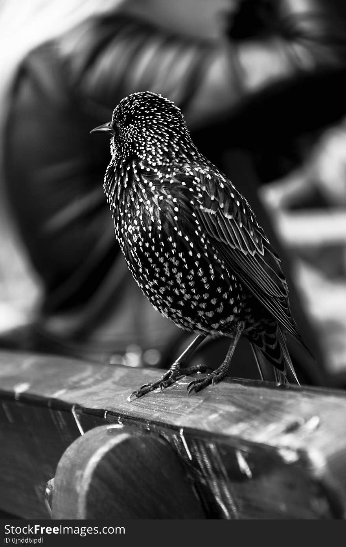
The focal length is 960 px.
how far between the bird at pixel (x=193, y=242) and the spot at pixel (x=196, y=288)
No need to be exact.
The actual distance between the bird at pixel (x=193, y=242) and the spot at pixel (x=196, y=288) is close to 3 cm.

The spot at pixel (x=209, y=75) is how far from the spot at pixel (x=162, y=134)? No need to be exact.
The vector from the spot at pixel (x=162, y=134) to the spot at pixel (x=209, y=75) has a length of 22 cm.

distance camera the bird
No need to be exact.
From the viewpoint of this photo, the bird is 50 cm away.

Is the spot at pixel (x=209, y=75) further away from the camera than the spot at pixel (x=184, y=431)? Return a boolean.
true

